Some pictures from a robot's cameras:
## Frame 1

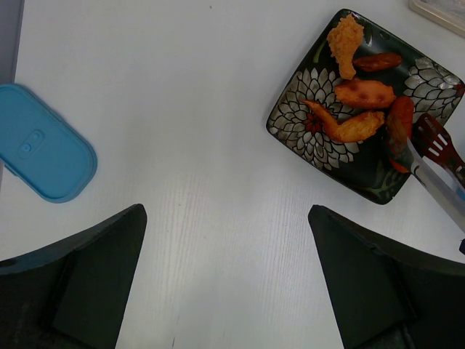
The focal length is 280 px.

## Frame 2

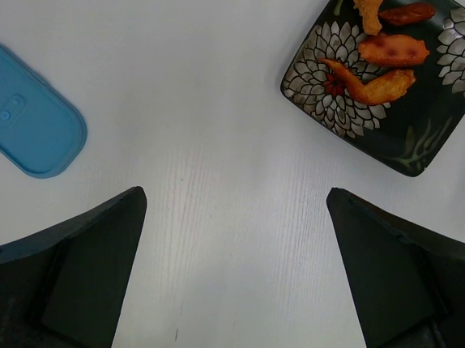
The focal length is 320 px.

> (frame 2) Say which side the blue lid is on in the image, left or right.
left
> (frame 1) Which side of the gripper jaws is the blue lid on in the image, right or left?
left
